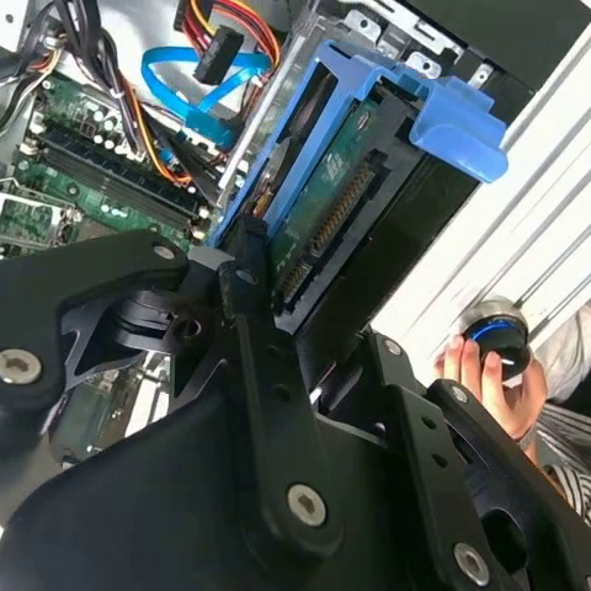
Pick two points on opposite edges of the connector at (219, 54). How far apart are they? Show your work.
Physical span: about 2.4 cm
Opposite edges: (204, 83), (233, 29)
Span in pixels = sqrt((233 - 204)^2 + (83 - 29)^2) = 61 px
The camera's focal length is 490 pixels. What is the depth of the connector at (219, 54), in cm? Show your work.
Depth = focal length * physical span / span in pixels = 490 * 2.4 / 61 = 19.3 cm
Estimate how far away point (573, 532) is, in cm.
8.7
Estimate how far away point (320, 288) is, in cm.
12.1
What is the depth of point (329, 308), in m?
0.122
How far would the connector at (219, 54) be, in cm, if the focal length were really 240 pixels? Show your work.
Depth = focal length * physical span / span in pixels = 240 * 2.4 / 61 = 9.4 cm
